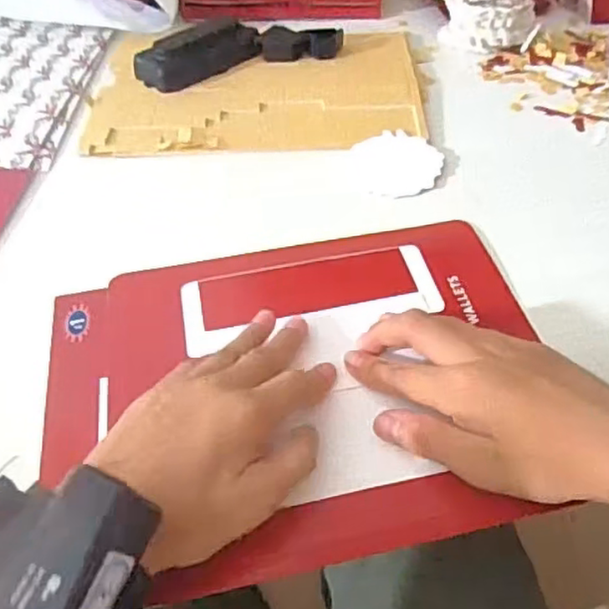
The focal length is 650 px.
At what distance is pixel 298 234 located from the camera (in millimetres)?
428

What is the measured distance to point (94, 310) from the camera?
15.04 inches

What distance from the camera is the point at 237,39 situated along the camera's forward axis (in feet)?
1.843

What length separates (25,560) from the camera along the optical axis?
0.190 m

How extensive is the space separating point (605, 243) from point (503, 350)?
0.152 m

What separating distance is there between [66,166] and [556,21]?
494mm

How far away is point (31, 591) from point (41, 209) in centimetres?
31.6

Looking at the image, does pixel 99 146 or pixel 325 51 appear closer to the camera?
pixel 99 146

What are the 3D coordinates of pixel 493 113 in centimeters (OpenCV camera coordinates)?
(15.2, -15.3, 51.8)

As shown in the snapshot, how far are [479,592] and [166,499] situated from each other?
19.1 cm

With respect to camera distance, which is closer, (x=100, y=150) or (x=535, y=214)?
(x=535, y=214)

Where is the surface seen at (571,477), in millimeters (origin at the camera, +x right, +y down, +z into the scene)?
(108, 70, 259)

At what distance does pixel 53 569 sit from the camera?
190 mm

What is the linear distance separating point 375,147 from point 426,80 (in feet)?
0.379

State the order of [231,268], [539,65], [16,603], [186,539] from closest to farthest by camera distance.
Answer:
[16,603], [186,539], [231,268], [539,65]

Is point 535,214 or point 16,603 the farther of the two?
point 535,214

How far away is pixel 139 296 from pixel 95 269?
0.046m

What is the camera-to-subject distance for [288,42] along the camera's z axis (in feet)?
1.866

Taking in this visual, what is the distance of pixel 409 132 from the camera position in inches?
19.38

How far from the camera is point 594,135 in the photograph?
491mm

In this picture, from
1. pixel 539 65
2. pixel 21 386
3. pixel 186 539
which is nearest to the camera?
pixel 186 539

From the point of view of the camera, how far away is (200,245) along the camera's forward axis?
16.91 inches

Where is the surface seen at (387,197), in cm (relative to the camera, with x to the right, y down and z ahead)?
(5.7, -7.3, 44.4)
